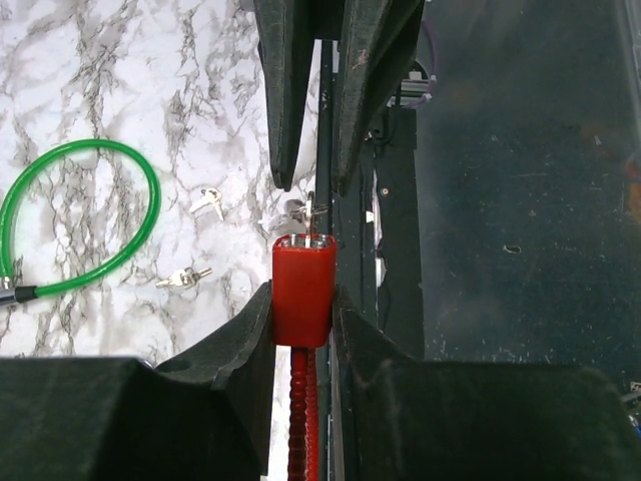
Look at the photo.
Can you estimate how far the surface at (490, 419) is from the surface at (111, 38)? Measure in inches.

Roughly 28.6 in.

Depth check: which is nearer the camera, the surface at (490, 419) or the surface at (111, 38)?

The surface at (490, 419).

Range to the surface at (622, 194)? Measure in inches.

Roughly 23.2 in.

Looking at this photo, what's the depth of the surface at (581, 112)? Measure in inches.

Roughly 24.3 in.

How far is the surface at (163, 131) from me, looking through this camera? Measure in inches.

Roughly 22.0 in.

Camera-to-surface at (599, 157) range? Measure in inches.

Roughly 23.7 in.

What's the range from the camera to the surface at (283, 333)? Measure in inches.

Roughly 4.6 in.

Based on this photo, what's the distance between the surface at (581, 112) and the surface at (283, 333)? Measure in inches.

Roughly 27.5 in.

